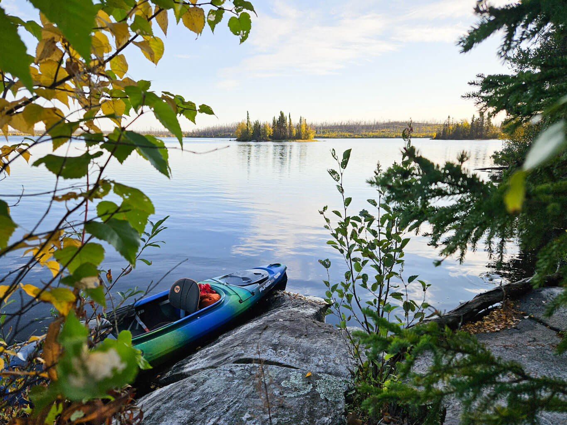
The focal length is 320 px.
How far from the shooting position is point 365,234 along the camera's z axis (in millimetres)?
3365

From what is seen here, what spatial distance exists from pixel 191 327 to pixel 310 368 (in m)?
2.86

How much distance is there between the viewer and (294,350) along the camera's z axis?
4.00 m

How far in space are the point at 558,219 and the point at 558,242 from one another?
0.44 feet

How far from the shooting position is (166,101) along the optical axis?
1097mm

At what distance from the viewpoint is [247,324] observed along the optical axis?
20.0 ft

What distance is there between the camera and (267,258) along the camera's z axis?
12680 millimetres

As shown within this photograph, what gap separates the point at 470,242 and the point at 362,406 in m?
1.06

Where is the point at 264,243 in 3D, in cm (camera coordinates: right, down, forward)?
(-87, 139, 1446)

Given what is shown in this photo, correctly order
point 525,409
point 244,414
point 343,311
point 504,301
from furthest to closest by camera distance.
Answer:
point 343,311 → point 504,301 → point 244,414 → point 525,409

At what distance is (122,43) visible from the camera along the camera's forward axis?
3.18 feet

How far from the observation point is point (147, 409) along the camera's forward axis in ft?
10.3

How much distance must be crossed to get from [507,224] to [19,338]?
8.45 m

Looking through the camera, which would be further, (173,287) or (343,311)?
(343,311)

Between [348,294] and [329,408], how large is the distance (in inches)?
40.9

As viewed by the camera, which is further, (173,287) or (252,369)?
(173,287)

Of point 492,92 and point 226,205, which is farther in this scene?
point 226,205

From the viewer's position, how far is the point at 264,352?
3.93 m

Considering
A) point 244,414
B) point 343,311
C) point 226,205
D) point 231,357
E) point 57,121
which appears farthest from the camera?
point 226,205

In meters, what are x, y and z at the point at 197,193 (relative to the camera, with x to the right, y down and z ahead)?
(-6.68, -1.47, 25.12)

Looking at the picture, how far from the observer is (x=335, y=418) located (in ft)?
9.06

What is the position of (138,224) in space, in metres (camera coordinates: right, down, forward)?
(-0.38, 0.03, 0.84)

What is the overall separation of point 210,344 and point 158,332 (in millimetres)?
957
